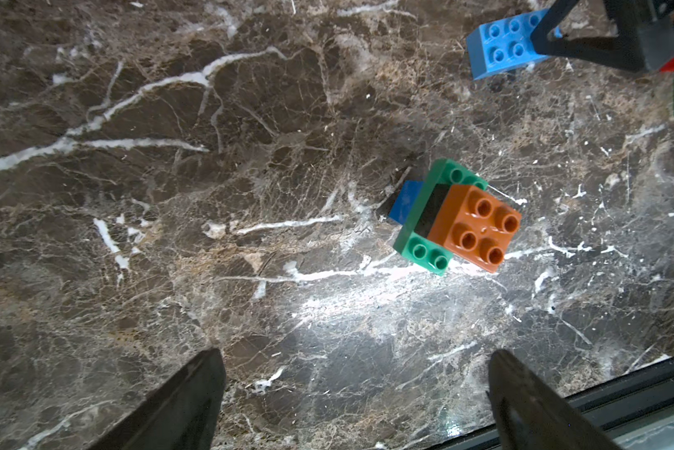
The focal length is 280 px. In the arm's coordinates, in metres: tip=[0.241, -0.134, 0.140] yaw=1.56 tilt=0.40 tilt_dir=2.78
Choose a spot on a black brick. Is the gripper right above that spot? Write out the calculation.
Black brick: at (432, 212)
Spot straight below the gripper: (329, 257)
Offset right in the picture: about 0.056 m
Offset up in the picture: about 0.041 m
Picture right, in the arm's axes = (cos(yaw), sin(yaw)) = (cos(1.56), sin(1.56)) = (0.011, 1.000)
Picture up, in the arm's axes = (-sin(yaw), cos(yaw)) = (-1.000, 0.011)
Move = offset right * picture right + offset up * picture up = 0.056 * (0.011, 1.000) + 0.041 * (-1.000, 0.011) = (-0.040, 0.056) m
Goal = tip + move = (0.241, -0.134) + (-0.040, 0.056) = (0.201, -0.078) m
Length of the move = sqrt((-0.040)^2 + 0.056^2) = 0.069 m
Lined up (within 0.02 m)? 0.069 >= 0.02, so no
